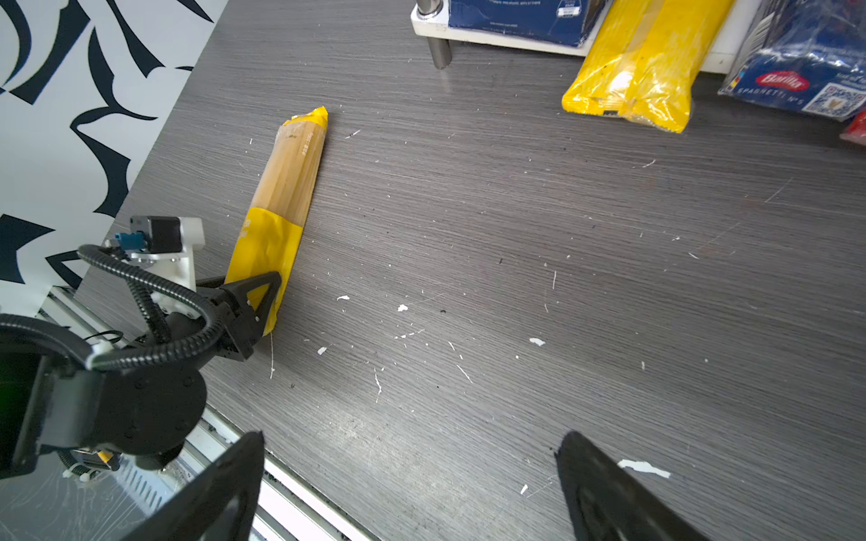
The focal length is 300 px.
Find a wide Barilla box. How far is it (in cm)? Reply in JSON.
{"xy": [560, 21], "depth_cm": 25.4}
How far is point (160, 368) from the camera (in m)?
0.212
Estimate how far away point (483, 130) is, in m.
0.352
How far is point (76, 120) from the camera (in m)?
0.526
